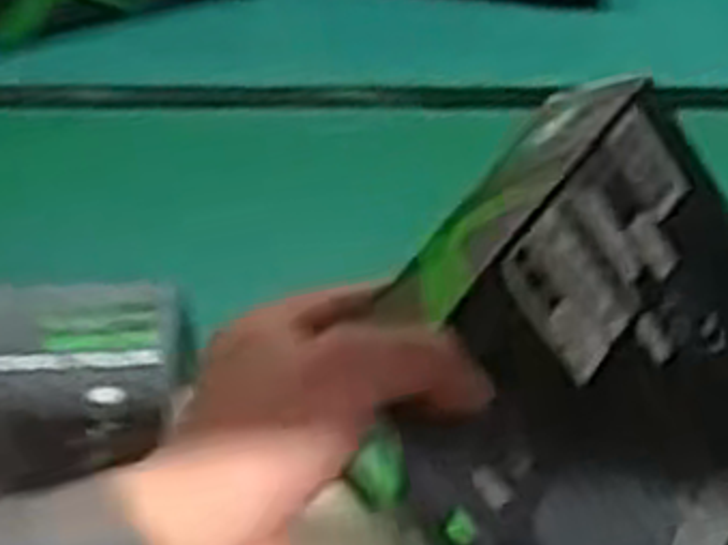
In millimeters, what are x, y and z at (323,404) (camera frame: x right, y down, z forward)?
(-12, 41, 510)

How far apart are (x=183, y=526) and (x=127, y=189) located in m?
0.436

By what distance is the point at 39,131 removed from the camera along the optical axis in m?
0.886

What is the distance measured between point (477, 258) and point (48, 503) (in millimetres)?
167

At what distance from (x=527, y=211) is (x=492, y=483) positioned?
0.099 metres

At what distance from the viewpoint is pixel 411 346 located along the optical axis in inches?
20.47

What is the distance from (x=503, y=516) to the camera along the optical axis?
0.548m

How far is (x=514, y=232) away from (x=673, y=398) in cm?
9.2

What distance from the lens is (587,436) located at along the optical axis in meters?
0.570

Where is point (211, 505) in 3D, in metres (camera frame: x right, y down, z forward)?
(-0.045, 0.069, 0.493)

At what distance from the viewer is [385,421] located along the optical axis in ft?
1.714

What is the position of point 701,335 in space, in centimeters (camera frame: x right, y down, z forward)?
(12.7, 2.4, 61.4)

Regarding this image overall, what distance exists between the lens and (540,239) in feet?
1.880

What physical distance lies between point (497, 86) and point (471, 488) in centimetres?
35.5

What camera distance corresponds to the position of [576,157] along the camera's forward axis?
0.589m

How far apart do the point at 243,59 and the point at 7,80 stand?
4.68 inches

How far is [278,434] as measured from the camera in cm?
49.8

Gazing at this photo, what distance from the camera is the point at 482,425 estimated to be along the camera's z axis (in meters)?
0.541
